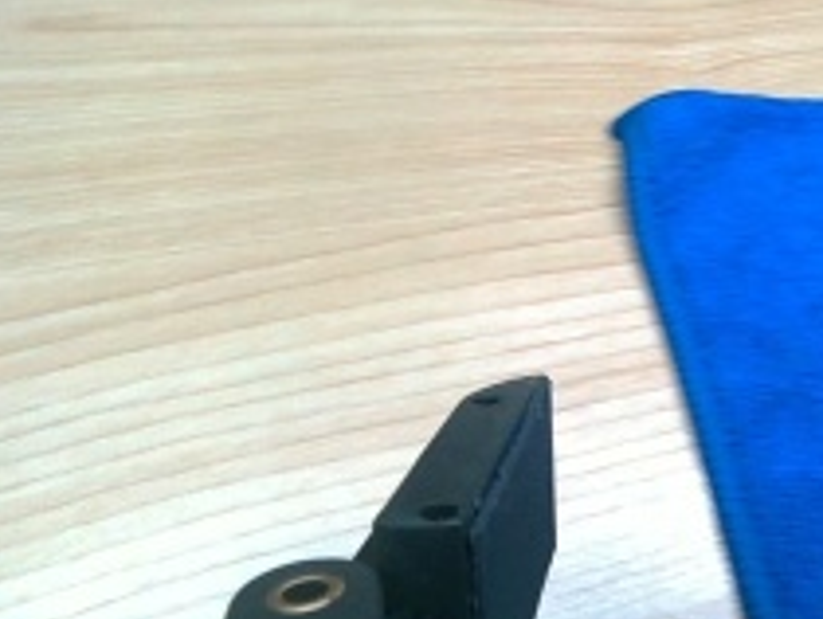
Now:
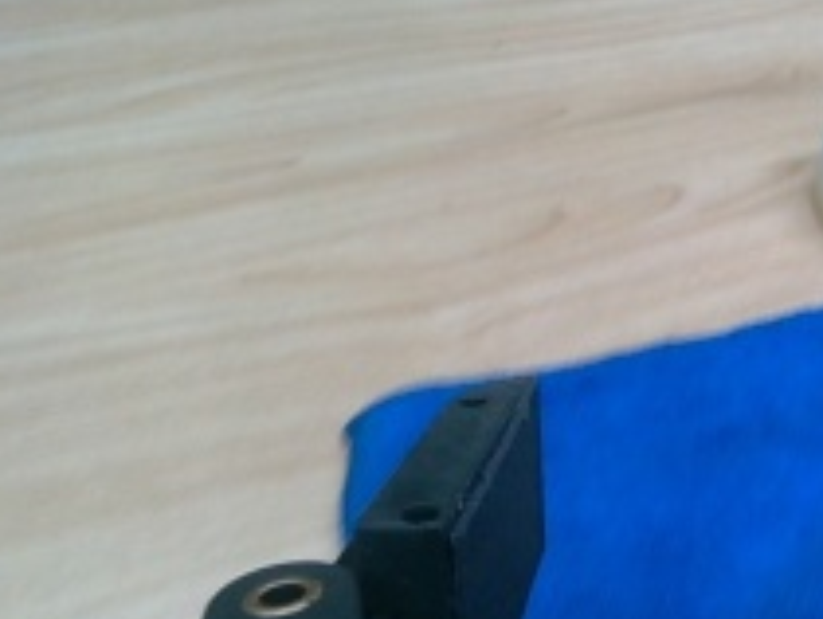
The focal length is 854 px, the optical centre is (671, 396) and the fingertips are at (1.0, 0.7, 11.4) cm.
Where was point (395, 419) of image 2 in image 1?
[668, 116]
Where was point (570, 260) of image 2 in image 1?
[801, 22]
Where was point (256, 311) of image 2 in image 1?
[508, 22]
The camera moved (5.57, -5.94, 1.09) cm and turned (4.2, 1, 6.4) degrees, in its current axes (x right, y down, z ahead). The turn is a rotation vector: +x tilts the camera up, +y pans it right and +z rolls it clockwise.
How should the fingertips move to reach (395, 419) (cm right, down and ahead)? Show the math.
In image 1: (668, 116)
Lens distortion: small
With the camera's turn undone = (668, 116) rotated by (-4.2, -1, -6.4) degrees = (626, 186)
Parallax in y = 186 − 419 = -233 px
Pixels from centre = 186 − 396 = -210 px
Depth = (focal length × move down − pixels from centre × move ahead) ÷ parallax = (854 × (-5.94) − (-210) × 1.09) ÷ (-233) = (-5072.76 − (-228.9)) ÷ (-233) = -4843.86 ÷ (-233) = 20.8 cm
Right of the camera = (x − centre x) × depth ÷ focal length = (395 − 671) × 20.8 ÷ 854 = -6.7 cm
Down from the camera = (y − centre y) × depth ÷ focal length = (419 − 396) × 20.8 ÷ 854 = 0.6 cm
Offset = (right, down, depth) − fingertips = (-6.7, 0.6, 20.8) − (1.0, 0.7, 11.4) = (-7.7, -0.1, 9.4) cm
Between the fingers? no
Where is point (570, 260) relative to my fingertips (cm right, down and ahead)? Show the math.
In image 1: (801, 22)
Lens distortion: small
With the camera's turn undone = (801, 22) rotated by (-4.2, -1, -6.4) degrees = (745, 84)
Parallax in y = 84 − 260 = -176 px
Pixels from centre = 84 − 396 = -312 px
Depth = (focal length × move down − pixels from centre × move ahead) ÷ parallax = (854 × (-5.94) − (-312) × 1.09) ÷ (-176) = (-5072.76 − (-340.08)) ÷ (-176) = -4732.68 ÷ (-176) = 26.9 cm
Right of the camera = (x − centre x) × depth ÷ focal length = (570 − 671) × 26.9 ÷ 854 = -3.2 cm
Down from the camera = (y − centre y) × depth ÷ focal length = (260 − 396) × 26.9 ÷ 854 = -4.3 cm
Offset = (right, down, depth) − fingertips = (-3.2, -4.3, 26.9) − (1.0, 0.7, 11.4) = (-4.2, -5.0, 15.5) cm
Between the fingers? no
